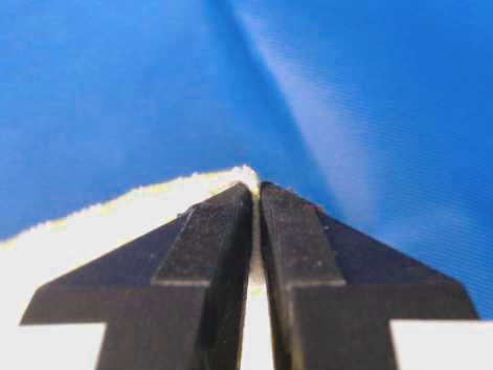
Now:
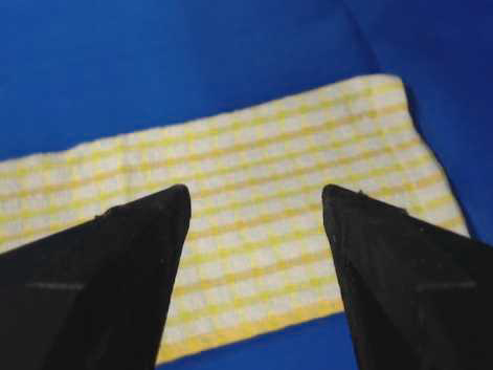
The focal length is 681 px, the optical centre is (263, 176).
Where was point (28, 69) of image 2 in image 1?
out of view
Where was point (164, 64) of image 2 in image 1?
out of view
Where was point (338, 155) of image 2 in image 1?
hidden
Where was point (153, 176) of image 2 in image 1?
out of view
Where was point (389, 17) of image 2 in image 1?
out of view
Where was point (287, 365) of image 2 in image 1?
out of view
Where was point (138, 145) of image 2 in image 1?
out of view
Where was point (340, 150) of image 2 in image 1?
hidden
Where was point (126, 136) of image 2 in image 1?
out of view
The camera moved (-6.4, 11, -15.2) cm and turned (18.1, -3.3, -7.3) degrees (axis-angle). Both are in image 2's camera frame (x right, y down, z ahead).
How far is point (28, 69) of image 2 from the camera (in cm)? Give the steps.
In image 1: out of view, so can't triangulate
Depth by eye ~ 44.5 cm
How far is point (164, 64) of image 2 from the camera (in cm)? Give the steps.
In image 1: out of view, so can't triangulate
Depth by eye ~ 44.4 cm
